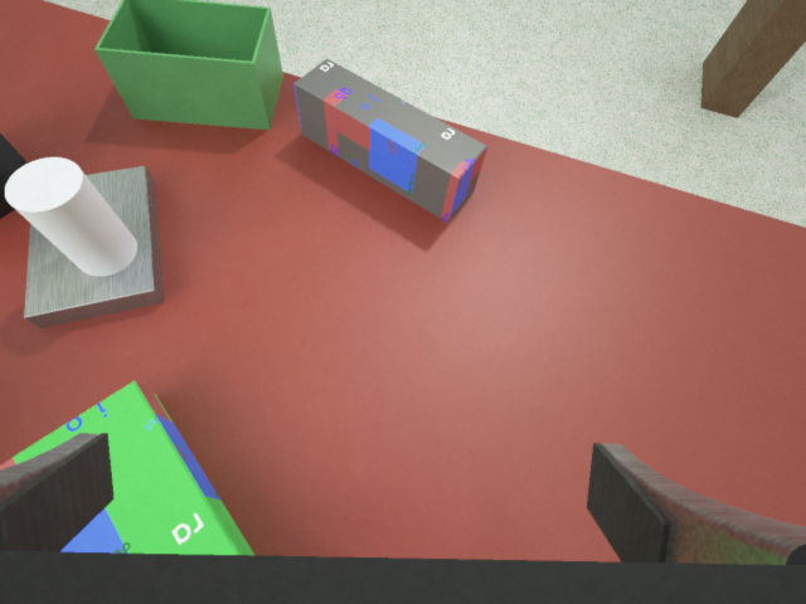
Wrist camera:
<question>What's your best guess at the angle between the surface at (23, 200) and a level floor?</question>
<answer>0°</answer>
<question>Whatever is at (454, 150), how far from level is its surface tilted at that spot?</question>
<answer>0°</answer>
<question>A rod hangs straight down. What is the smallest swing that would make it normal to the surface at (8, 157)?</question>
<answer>90°</answer>
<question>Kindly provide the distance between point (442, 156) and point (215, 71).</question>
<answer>0.128 metres</answer>
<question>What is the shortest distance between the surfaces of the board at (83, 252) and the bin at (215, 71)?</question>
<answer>0.045 metres</answer>
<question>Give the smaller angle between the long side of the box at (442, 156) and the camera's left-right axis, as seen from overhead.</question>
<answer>35°</answer>
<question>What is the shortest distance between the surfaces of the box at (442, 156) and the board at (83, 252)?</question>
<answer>0.085 metres</answer>
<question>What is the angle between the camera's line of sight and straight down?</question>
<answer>27°</answer>
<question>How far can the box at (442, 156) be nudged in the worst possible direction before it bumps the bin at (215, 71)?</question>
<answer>0.020 metres</answer>
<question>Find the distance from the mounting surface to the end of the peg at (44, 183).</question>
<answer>0.047 metres</answer>
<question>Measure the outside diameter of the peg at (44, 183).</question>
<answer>0.027 metres</answer>
